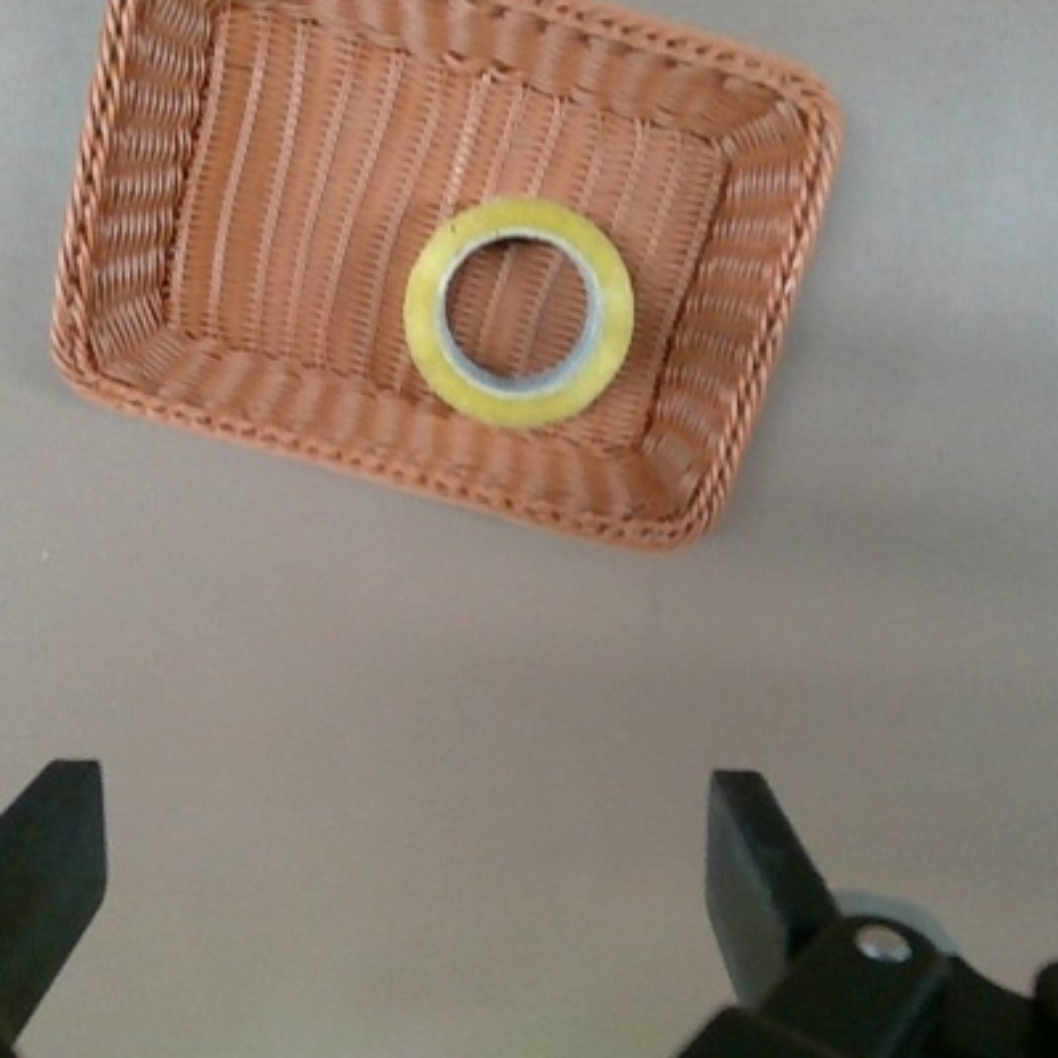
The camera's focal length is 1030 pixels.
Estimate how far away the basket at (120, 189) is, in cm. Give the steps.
True size ≈ 34.6 cm
Opposite edges: (86, 123), (788, 320)
Apparent size = √((788 - 86)² + (320 - 123)²) = 729 px
Distance from the camera = focal length · true size / apparent size = 1030 · 34.6 / 729 = 48.9 cm
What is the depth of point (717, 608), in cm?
59.8
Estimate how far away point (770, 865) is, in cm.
12.2
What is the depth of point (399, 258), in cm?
55.0
